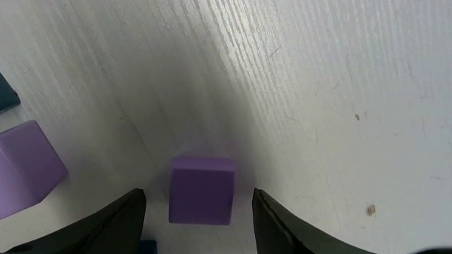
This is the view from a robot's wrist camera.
Slicing the image top to bottom at a point between the purple cube seen at x=201, y=181 and the purple block seen at x=16, y=167, would the purple block seen at x=16, y=167 be in the right or left half?
(A) left
(B) right
A
If the purple block seen at x=16, y=167 tows the purple cube seen at x=201, y=181 behind it, which way is the pair heading in the image, left or right?
(A) right
(B) left
B
